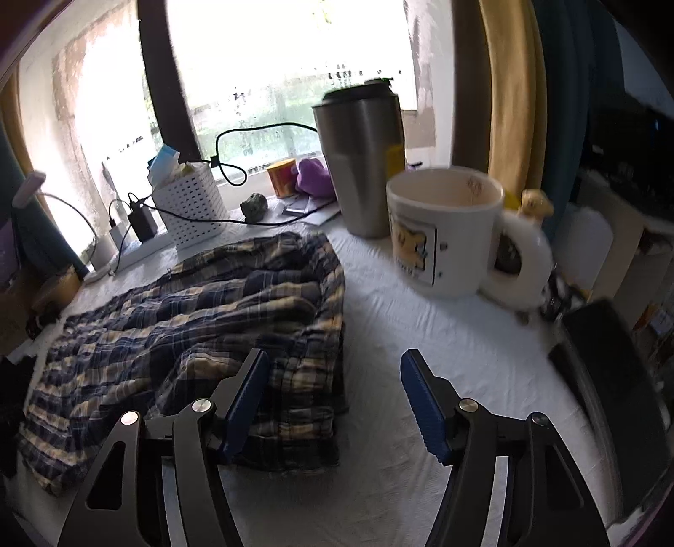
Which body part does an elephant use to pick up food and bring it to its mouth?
An elephant uses its trunk to pick up food.

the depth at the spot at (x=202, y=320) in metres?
0.166 metres

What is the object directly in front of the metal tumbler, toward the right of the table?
A white mug

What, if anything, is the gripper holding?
The gripper isn't holding anything; its jaws are open and empty.

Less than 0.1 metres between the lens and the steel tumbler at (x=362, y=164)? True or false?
false

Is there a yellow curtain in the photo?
Yes, there is.

